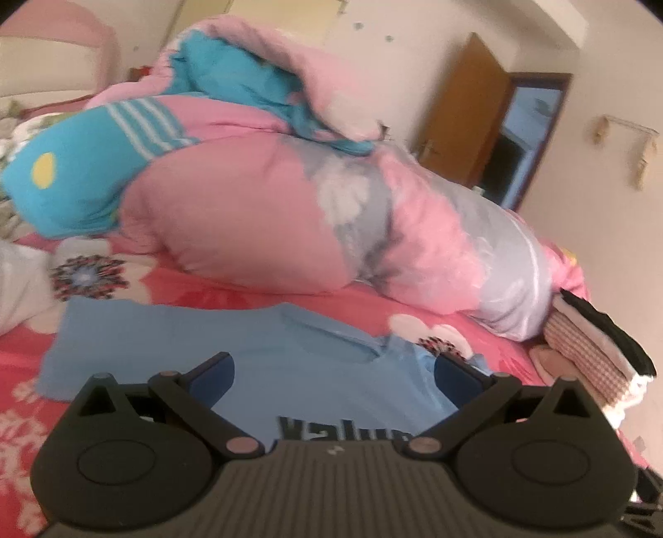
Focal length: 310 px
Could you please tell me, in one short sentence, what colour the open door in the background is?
The open door is brown.
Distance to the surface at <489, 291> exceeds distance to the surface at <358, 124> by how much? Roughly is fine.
10 centimetres.
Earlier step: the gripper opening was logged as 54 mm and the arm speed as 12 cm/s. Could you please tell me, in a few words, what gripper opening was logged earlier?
54 mm
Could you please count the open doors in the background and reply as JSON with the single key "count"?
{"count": 1}
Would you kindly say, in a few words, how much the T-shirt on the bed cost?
Can't tell from the photo.
